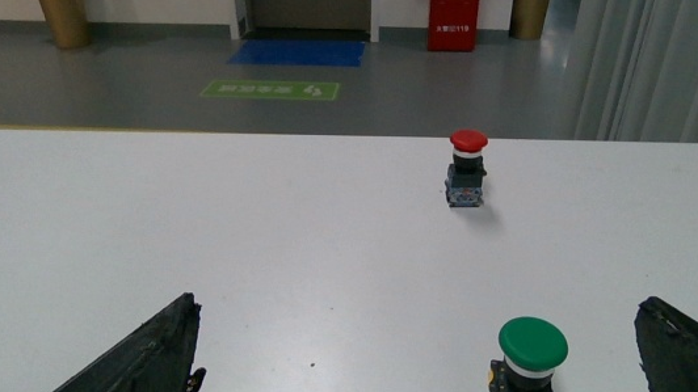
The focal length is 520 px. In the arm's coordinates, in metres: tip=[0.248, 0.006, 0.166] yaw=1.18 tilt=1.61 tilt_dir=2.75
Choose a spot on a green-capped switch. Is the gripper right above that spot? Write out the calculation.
Green-capped switch: pixel (525, 376)
Going straight down, the gripper lands: below the image
Gap right in the image ~ 0.073 m
Gap up in the image ~ 0.124 m
Image right, in the arm's axes = (cos(yaw), sin(yaw)) = (cos(1.18), sin(1.18)) = (0.381, 0.925)
Image up, in the arm's axes = (-sin(yaw), cos(yaw)) = (-0.925, 0.381)
Move = gap right * image right + gap up * image up = 0.073 * (0.381, 0.925) + 0.124 * (-0.925, 0.381) = (-0.087, 0.115) m
New position = tip + move = (0.248, 0.006) + (-0.087, 0.115) = (0.161, 0.121) m
Distance to move = sqrt((-0.087)**2 + 0.115**2) = 0.144 m
Lined up (within 0.02 m)? 0.144 >= 0.02, so no
